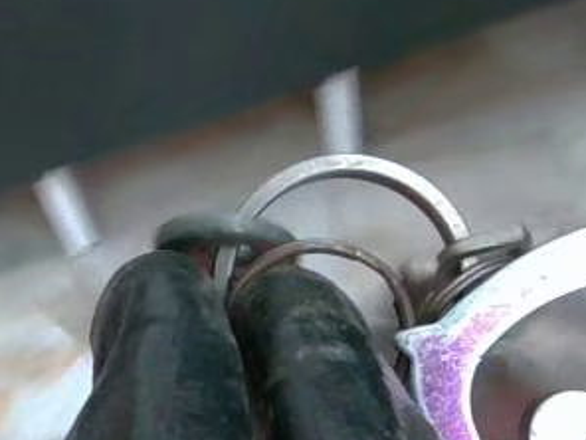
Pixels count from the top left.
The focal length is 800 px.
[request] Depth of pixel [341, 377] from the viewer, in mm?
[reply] ~67 mm
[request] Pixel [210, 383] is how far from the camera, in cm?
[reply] ~6.1 cm
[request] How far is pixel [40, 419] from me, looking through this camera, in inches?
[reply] ~37.1 in
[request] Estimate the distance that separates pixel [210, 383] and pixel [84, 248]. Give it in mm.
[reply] ~1125 mm
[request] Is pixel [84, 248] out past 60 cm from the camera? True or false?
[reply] true
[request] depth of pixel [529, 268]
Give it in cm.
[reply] ~9.5 cm
